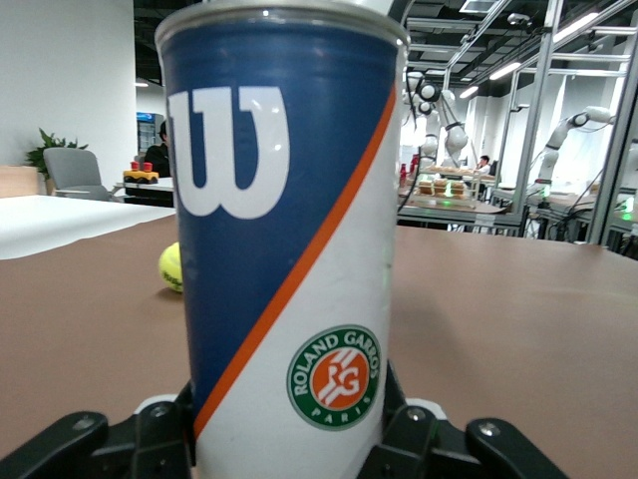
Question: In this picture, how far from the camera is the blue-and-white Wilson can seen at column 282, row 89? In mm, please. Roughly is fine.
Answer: 85 mm.

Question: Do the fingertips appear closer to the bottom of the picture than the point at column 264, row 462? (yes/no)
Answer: No.

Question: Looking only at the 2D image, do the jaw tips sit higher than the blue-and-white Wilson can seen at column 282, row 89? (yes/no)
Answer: No.

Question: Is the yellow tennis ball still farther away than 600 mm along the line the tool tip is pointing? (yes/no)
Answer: No.

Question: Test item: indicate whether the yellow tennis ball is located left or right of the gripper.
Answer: Left.

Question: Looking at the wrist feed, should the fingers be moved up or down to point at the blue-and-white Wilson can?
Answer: Up.

